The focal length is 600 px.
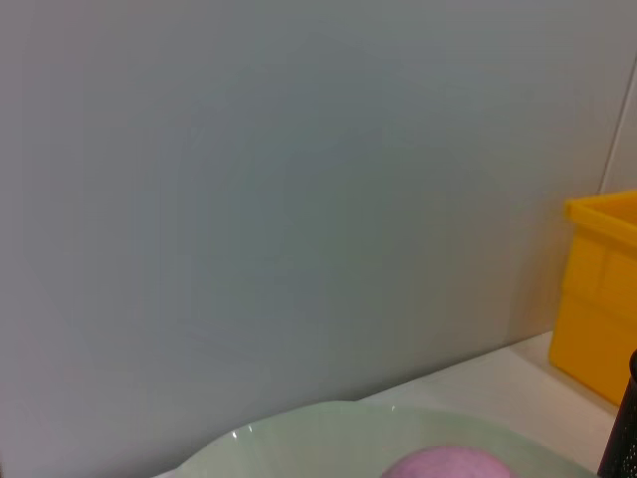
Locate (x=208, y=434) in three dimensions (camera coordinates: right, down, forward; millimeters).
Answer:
(-55, 104, 327)

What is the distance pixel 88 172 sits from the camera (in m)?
0.242

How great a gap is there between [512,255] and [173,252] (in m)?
0.243

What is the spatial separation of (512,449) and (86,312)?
19.5 cm

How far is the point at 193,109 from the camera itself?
0.255m

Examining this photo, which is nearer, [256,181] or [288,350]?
[256,181]

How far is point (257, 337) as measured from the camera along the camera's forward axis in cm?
31.9

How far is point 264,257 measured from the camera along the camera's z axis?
30.2 cm

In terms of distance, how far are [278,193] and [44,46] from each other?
0.389ft

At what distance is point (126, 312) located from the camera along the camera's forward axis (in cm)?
27.4

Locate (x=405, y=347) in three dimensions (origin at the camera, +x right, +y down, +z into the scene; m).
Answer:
(0.060, 0.068, 0.390)

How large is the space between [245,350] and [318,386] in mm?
64

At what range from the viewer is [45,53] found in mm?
218

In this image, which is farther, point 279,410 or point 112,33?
point 279,410

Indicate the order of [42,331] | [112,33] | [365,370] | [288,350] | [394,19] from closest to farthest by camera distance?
[112,33]
[42,331]
[394,19]
[288,350]
[365,370]

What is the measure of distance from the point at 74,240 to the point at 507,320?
31.2cm

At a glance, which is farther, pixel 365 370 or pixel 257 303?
pixel 365 370

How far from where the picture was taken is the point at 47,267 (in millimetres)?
248

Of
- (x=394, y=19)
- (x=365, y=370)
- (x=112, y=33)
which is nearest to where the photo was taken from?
(x=112, y=33)

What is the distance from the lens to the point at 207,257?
11.21 inches

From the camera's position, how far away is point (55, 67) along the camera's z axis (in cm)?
22.1

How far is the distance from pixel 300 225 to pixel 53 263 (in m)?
0.117

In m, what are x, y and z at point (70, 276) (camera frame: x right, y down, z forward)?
(-0.100, 0.015, 0.254)
